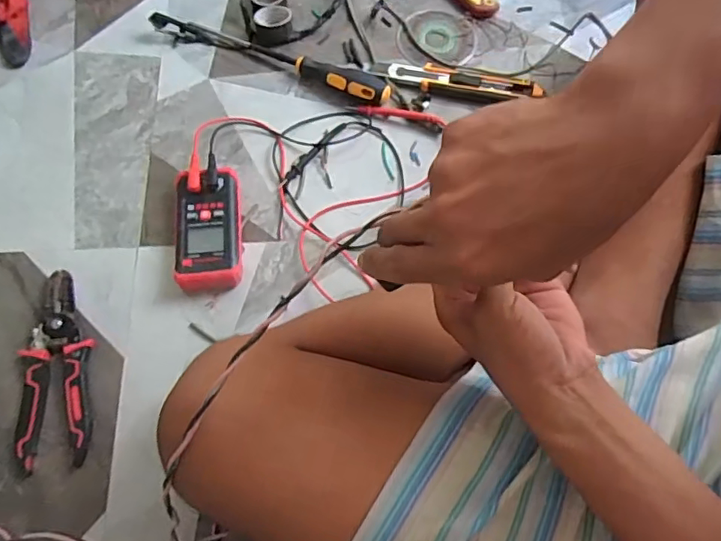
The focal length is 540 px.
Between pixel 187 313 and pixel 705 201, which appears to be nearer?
pixel 705 201

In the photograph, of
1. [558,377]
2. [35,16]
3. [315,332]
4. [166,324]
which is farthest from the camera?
[35,16]

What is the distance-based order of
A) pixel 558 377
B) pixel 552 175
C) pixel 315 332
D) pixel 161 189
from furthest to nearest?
pixel 161 189 > pixel 315 332 > pixel 558 377 > pixel 552 175

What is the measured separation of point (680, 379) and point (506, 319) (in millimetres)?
151

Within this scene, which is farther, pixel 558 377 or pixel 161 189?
pixel 161 189

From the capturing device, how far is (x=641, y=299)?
427 mm

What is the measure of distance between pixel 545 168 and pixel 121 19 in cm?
60.3

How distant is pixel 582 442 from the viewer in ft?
0.957

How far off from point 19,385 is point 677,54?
1.733ft

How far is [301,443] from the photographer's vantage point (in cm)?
31.8

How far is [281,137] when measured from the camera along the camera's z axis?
57.6 centimetres

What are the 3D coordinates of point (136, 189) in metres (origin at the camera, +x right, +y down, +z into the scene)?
(-0.229, -0.083, 0.551)

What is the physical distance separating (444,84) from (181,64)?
0.298 meters

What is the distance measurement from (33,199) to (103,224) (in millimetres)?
83

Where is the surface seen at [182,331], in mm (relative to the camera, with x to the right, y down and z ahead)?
(-164, 56, 494)

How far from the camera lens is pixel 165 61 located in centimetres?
61.1

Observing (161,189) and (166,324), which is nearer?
(166,324)

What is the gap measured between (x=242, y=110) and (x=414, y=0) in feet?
0.854

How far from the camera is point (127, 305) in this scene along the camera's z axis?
0.503 meters

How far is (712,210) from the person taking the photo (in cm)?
42.3

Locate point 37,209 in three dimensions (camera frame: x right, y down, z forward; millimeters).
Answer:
(-325, -62, 542)

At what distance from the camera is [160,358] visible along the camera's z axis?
48.3 centimetres

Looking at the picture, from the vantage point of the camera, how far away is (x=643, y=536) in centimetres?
27.8
